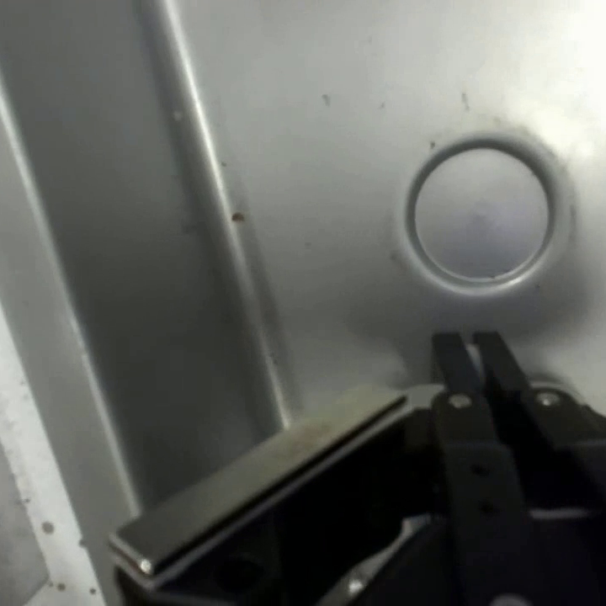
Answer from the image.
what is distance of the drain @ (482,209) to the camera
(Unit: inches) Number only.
6.9
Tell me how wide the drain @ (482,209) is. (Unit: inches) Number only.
1.5
